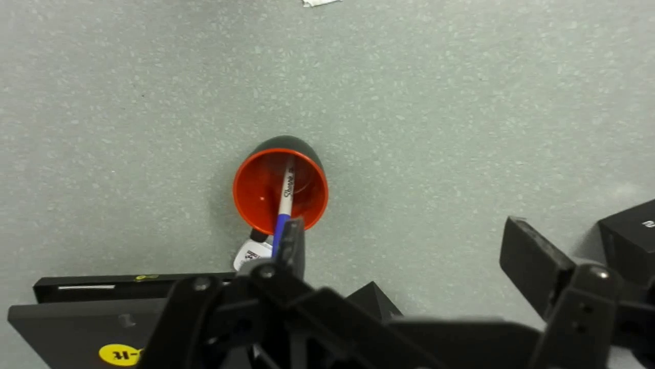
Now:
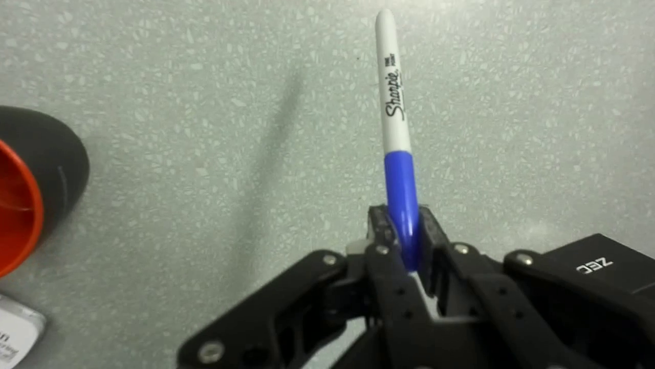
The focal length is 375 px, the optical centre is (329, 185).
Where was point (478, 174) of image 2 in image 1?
[573, 151]
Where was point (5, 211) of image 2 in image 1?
[274, 194]
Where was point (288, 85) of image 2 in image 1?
[433, 103]
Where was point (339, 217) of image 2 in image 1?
[467, 188]
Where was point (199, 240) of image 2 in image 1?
[375, 206]
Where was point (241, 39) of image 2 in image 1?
[403, 78]
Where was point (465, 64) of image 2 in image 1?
[562, 73]
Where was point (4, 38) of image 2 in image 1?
[271, 95]
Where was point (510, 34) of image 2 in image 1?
[598, 47]
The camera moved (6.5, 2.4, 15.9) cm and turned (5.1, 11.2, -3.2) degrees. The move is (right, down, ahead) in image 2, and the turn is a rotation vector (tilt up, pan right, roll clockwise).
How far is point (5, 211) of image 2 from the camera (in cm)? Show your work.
Match in image 1: (274, 194)
Lens distortion: small
Without the rotation = (274, 194) rotated by (-5.1, -11.2, 3.2) degrees = (194, 224)
Parallax in x = 194 - 5 = 189 px
Pixels from centre = 194 - 329 = -135 px
Depth = (focal length × move right - pixels from centre × move ahead) / parallax = (375 × 6.5 - (-135) × 15.9) / 189 = (2437.5 - (-2146.5)) / 189 = 4584 / 189 = 24.3 cm
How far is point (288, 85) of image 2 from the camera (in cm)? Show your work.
Match in image 1: (433, 103)
Lens distortion: small
Without the rotation = (433, 103) rotated by (-5.1, -11.2, 3.2) degrees = (360, 143)
Parallax in x = 360 - 288 = 72 px
Pixels from centre = 360 - 329 = 31 px
Depth = (focal length × move right - pixels from centre × move ahead) / parallax = (375 × 6.5 - 31 × 15.9) / 72 = (2437.5 - 492.9) / 72 = 1944.6 / 72 = 27.0 cm
